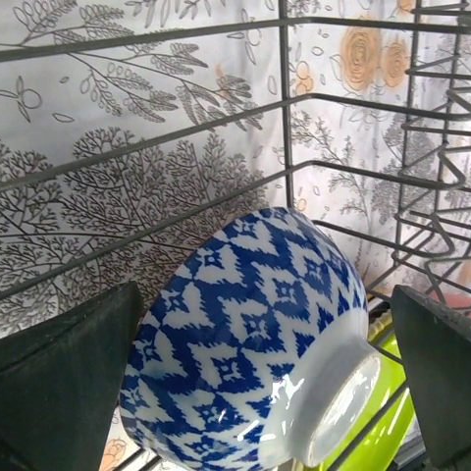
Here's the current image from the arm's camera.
<question>How far is the blue-and-white patterned bowl at (252,372) from where the picture was taken? Reply in plain English.</question>
<answer>That's 5.1 inches.</answer>
<question>In gripper-forward terms, how far away is the lime-green plate at (374,453) from the tips? Reply in plain English.</question>
<answer>Close to 0.3 inches.</answer>
<question>The gripper needs to line up with the lime-green plate at (374,453); what side-to-side move does that take? Reply in plain English.</question>
<answer>Best guess: 3.5 inches to the right.</answer>
